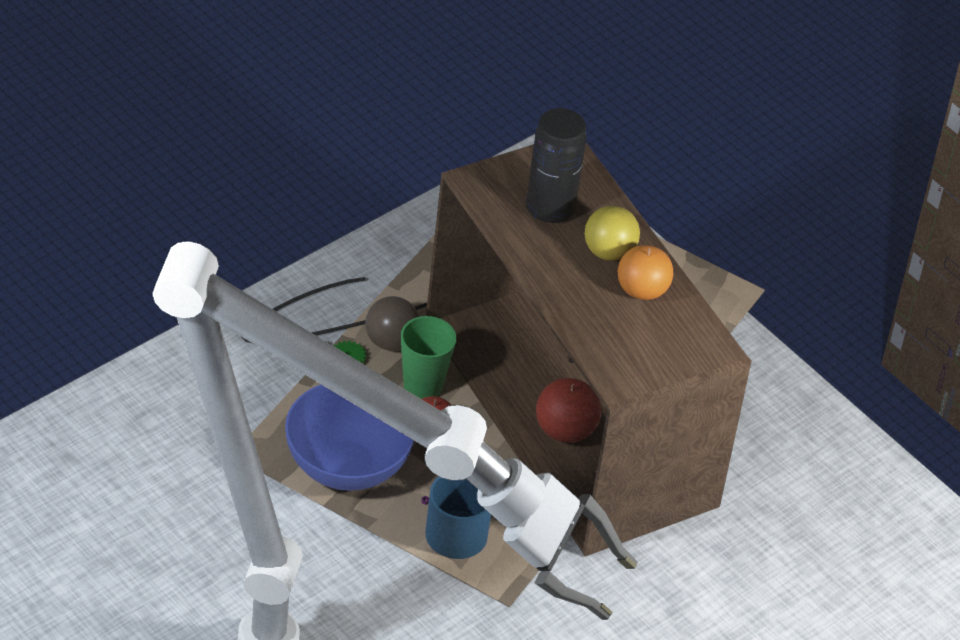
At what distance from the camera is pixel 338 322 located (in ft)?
14.391

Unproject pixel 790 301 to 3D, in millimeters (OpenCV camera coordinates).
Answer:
(523, -31, 5724)

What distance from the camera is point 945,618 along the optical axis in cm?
414.1

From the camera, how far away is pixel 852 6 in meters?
6.250

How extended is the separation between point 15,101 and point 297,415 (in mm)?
1845

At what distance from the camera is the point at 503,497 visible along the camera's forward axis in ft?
12.069

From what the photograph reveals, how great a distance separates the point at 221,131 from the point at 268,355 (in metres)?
1.600

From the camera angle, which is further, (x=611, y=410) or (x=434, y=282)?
(x=434, y=282)

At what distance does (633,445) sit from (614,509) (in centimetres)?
11.4

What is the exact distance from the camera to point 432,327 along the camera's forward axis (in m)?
4.282

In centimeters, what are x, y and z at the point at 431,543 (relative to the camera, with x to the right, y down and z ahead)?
(-5.9, 27.2, 413.7)

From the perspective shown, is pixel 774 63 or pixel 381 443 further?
pixel 774 63

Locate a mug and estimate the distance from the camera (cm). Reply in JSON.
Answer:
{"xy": [456, 519], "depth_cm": 408.0}

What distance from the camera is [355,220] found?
18.913ft

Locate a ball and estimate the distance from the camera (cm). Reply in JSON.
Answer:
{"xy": [611, 232], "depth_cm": 407.3}

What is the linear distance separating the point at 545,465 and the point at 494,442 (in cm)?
7.4

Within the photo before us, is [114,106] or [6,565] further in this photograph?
[114,106]

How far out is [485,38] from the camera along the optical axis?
610.4 centimetres

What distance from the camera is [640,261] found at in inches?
159.13
